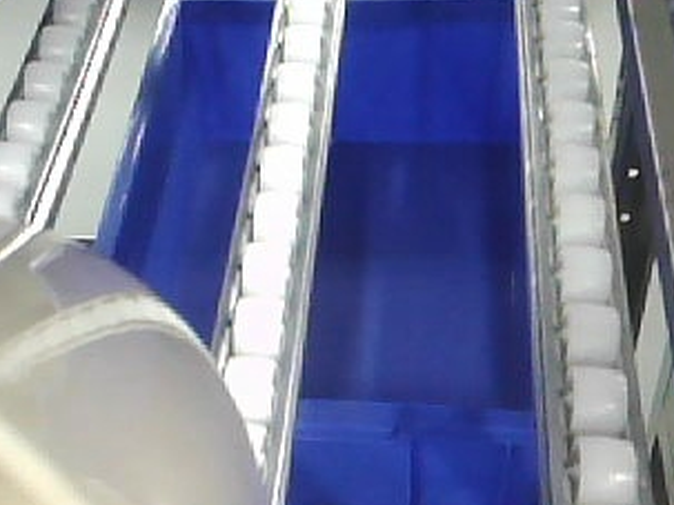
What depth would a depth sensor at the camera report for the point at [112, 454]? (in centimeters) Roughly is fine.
about 8 cm
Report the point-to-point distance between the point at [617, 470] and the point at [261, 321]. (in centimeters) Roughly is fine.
about 16 cm
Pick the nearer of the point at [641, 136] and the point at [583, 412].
the point at [583, 412]
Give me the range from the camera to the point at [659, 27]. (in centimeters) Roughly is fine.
about 64 cm
